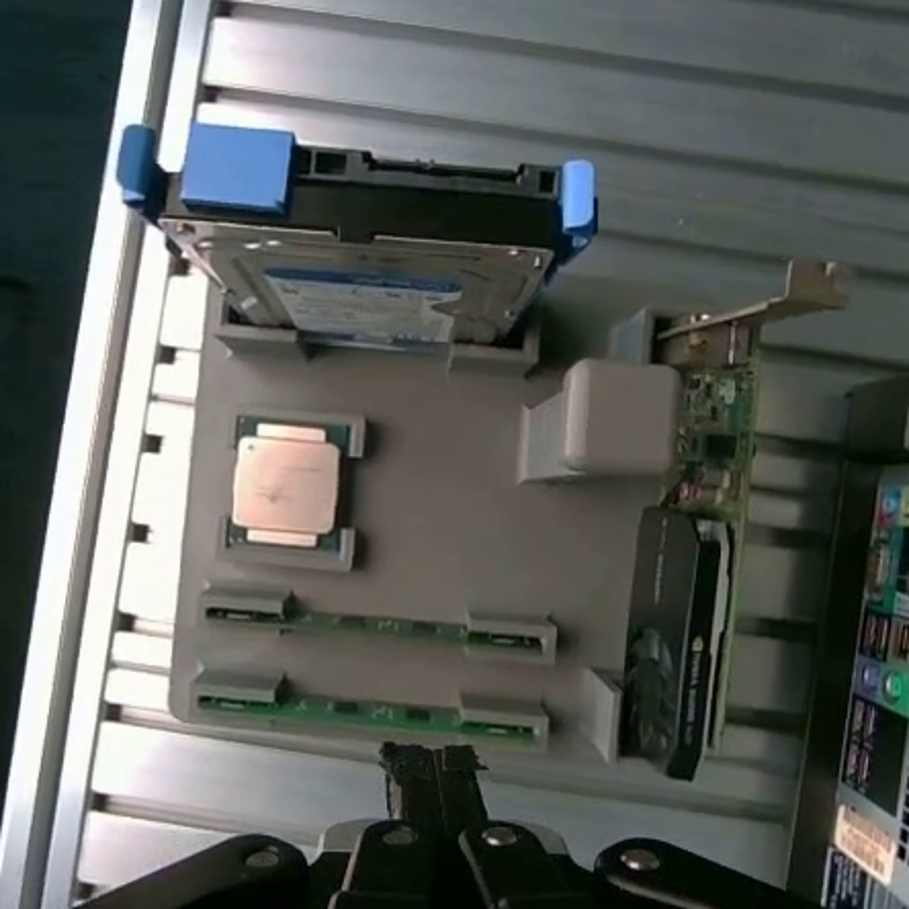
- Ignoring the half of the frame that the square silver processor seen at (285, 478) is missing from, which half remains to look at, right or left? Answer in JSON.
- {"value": "left"}
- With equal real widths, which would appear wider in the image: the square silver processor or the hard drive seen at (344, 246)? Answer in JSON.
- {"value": "the hard drive"}
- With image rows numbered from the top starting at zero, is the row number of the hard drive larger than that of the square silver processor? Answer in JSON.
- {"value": "no"}
